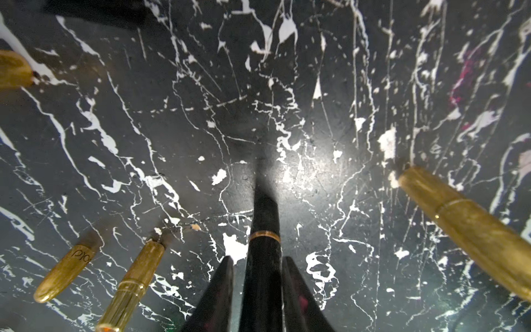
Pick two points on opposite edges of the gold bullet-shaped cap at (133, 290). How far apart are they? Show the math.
Physical size ≈ 1.8 cm
Edge pixels: (120, 283), (142, 296)
Size in pixels = sqrt((142 - 120)^2 + (296 - 283)^2) = 26 px
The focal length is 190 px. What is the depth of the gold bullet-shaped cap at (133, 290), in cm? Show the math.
Depth = focal length * physical size / size in pixels = 190 * 1.8 / 26 = 13.2 cm
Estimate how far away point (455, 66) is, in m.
0.096
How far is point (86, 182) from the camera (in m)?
0.137
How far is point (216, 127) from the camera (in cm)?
11.5
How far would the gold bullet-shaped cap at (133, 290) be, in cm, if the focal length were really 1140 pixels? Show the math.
Depth = focal length * physical size / size in pixels = 1140 * 1.8 / 26 = 78.9 cm
